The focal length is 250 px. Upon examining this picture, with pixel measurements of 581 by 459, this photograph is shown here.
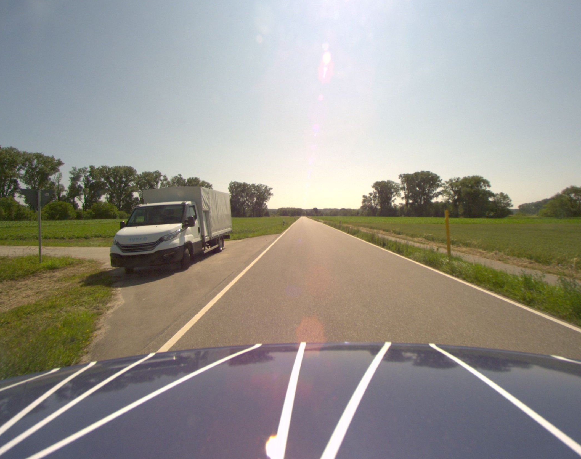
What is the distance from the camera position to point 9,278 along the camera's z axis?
25.5ft

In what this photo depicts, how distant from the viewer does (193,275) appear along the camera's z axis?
7798mm

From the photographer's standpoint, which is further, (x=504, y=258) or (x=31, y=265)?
(x=504, y=258)

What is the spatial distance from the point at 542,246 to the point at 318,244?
13.0 meters

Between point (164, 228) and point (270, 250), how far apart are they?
5.28 m

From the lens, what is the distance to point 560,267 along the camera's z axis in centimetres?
890

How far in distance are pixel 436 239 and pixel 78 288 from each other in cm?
1941

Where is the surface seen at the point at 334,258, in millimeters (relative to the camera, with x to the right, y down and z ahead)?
(1673, 1088, 9510)

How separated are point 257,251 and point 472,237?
1654 cm

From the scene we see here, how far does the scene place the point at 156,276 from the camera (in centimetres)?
810

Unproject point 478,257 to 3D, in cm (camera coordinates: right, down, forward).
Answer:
(865, 127, 1116)

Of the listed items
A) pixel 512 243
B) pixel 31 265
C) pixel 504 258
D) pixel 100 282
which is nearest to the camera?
pixel 100 282

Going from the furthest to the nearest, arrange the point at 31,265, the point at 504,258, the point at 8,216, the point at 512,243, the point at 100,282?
the point at 8,216 > the point at 512,243 > the point at 504,258 > the point at 31,265 > the point at 100,282

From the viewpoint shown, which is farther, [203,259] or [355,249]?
[355,249]

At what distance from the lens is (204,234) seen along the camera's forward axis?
9923 mm

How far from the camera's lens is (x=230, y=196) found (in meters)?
13.8

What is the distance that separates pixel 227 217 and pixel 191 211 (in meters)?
3.67

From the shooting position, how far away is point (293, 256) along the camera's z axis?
1012cm

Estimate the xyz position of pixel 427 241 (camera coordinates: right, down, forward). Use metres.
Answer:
(10.49, 0.91, 18.77)

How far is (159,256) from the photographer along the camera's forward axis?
726 cm

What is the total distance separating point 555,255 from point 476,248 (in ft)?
10.3

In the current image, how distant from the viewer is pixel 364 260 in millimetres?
9168

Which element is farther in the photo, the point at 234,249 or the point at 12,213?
the point at 12,213
